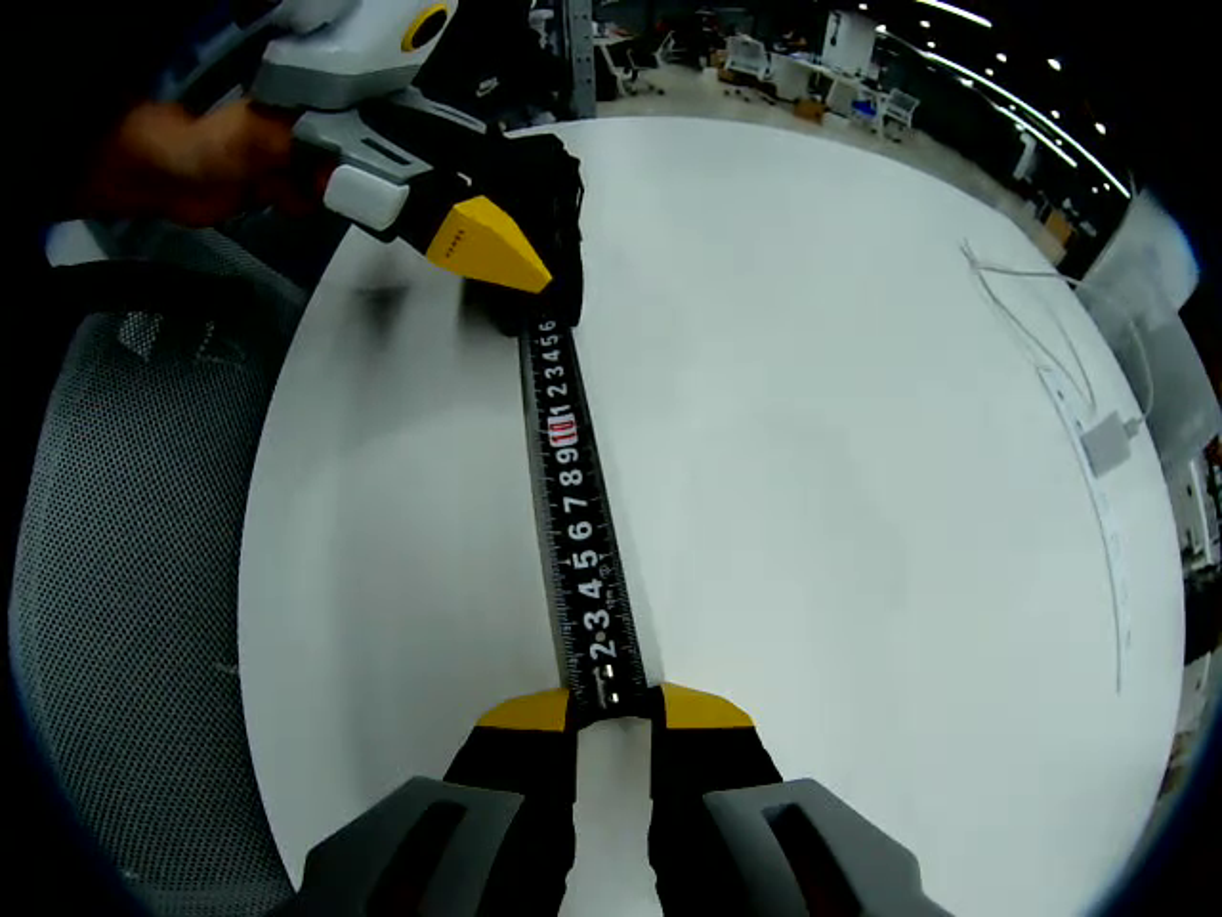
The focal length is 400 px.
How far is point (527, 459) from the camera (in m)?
0.150
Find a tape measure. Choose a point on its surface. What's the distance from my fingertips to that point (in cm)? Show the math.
Where the fingertips would meet: pixel (628, 670), depth ≈ 12.5 cm
Tape measure: pixel (587, 593), depth ≈ 11.4 cm
Forward = object depth − fingertip depth = 11.4 − 12.5 = -1.1 cm
Right of the fingertips ≈ -1.3 cm
Down from the fingertips ≈ -3.1 cm
Total distance = √(forward² + right² + down²) = √((-1.1)² + (-1.3)² + (-3.1)²) = 3.5 cm
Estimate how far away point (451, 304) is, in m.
0.183
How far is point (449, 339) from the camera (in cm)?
17.4
